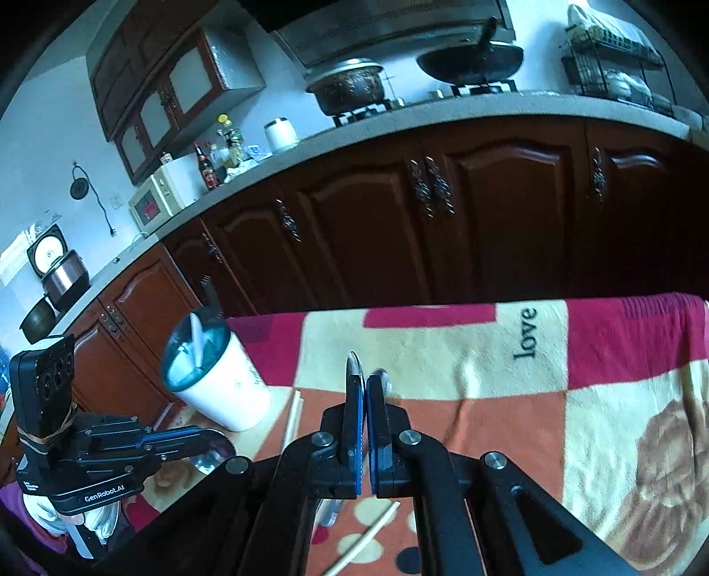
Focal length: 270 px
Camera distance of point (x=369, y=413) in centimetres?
Roughly 9.4 centimetres.
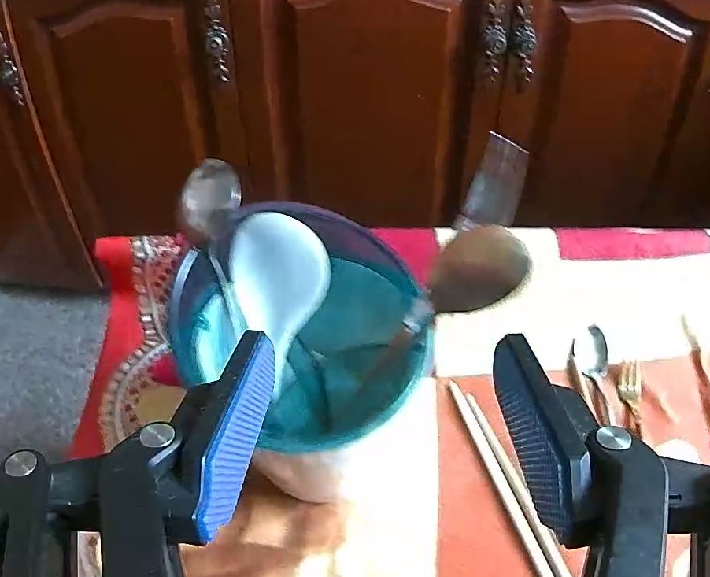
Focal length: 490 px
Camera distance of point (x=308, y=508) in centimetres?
Roughly 27.7 centimetres.
